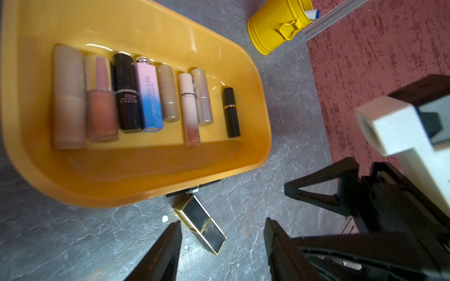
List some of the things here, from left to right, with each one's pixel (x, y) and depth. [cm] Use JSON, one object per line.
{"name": "peach cosmetic bottle", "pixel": [69, 132], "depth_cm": 12.8}
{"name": "peach cosmetic bottle", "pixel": [102, 126], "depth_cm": 14.3}
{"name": "black lipstick tube", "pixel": [128, 101], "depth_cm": 15.9}
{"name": "beige lipstick tube", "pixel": [169, 98], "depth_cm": 19.0}
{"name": "pink lip gloss tube", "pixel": [188, 104], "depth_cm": 20.9}
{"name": "black lipstick tube", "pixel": [232, 121], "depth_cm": 26.1}
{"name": "yellow metal bucket", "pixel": [277, 22], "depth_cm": 33.1}

